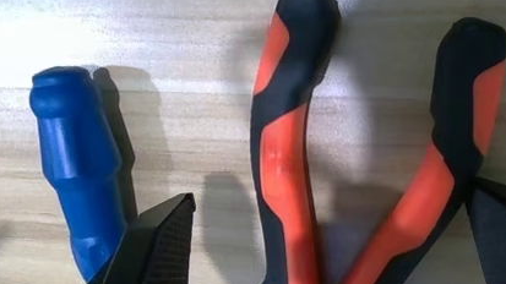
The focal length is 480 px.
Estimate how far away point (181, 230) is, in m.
0.12
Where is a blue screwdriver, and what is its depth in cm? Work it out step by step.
Position in the image: (79, 148)
Opposite edges: (49, 181), (121, 157)
Span in the image = sqrt((121 - 49)^2 + (181 - 157)^2) = 76 px
Physical span ≈ 2.0 cm
Distance = focal length * physical span / span in the image = 480 * 2.0 / 76 = 12.6 cm
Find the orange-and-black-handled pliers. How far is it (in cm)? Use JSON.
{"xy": [304, 26], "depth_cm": 11.3}
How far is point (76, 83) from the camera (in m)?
0.13
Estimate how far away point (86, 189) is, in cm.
13.8
